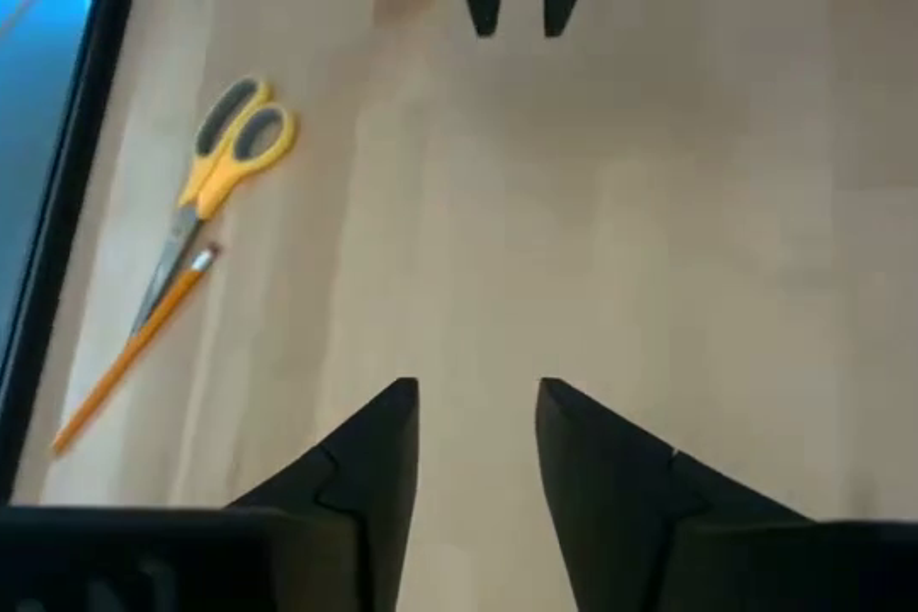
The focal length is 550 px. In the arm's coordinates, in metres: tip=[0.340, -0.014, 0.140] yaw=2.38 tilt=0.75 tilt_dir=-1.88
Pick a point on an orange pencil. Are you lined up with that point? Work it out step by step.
Orange pencil: pixel (191, 277)
Going straight down, the gripper lands at: (581, 451)
Gap right in the image: about -0.233 m
Gap up in the image: about 0.112 m
Image right, in the arm's axes = (cos(yaw), sin(yaw)) = (cos(2.38), sin(2.38)) = (-0.724, 0.690)
Image up, in the arm's axes = (-sin(yaw), cos(yaw)) = (-0.690, -0.724)
Move = gap right * image right + gap up * image up = -0.233 * (-0.724, 0.690) + 0.112 * (-0.690, -0.724) = (0.091, -0.242) m
New position = tip + move = (0.340, -0.014) + (0.091, -0.242) = (0.431, -0.256) m
Length of the move = sqrt(0.091^2 + (-0.242)^2) = 0.259 m
Lined up (within 0.02 m)? 0.259 >= 0.02, so no
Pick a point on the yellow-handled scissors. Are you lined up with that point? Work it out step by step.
Yellow-handled scissors: pixel (237, 150)
Going straight down, the gripper lands at: (581, 451)
Gap right in the image: about -0.198 m
Gap up in the image: about 0.192 m
Image right, in the arm's axes = (cos(yaw), sin(yaw)) = (cos(2.38), sin(2.38)) = (-0.724, 0.690)
Image up, in the arm's axes = (-sin(yaw), cos(yaw)) = (-0.690, -0.724)
Move = gap right * image right + gap up * image up = -0.198 * (-0.724, 0.690) + 0.192 * (-0.690, -0.724) = (0.011, -0.276) m
New position = tip + move = (0.340, -0.014) + (0.011, -0.276) = (0.351, -0.290) m
Length of the move = sqrt(0.011^2 + (-0.276)^2) = 0.276 m
Lined up (within 0.02 m)? 0.276 >= 0.02, so no
